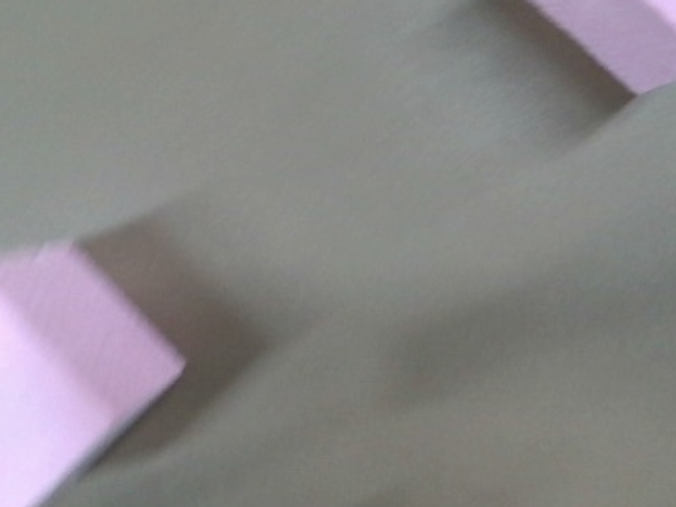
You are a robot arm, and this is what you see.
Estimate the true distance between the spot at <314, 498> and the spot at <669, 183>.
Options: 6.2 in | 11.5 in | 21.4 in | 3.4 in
6.2 in
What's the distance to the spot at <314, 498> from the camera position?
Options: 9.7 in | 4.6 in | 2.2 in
9.7 in
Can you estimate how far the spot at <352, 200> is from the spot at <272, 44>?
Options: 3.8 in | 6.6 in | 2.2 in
2.2 in
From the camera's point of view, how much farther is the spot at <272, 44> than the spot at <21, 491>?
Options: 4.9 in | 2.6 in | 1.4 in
1.4 in
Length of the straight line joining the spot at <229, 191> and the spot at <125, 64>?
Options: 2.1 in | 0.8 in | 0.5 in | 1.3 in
2.1 in
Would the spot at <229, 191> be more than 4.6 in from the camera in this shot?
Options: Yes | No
Yes
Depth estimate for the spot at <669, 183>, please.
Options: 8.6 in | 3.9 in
8.6 in
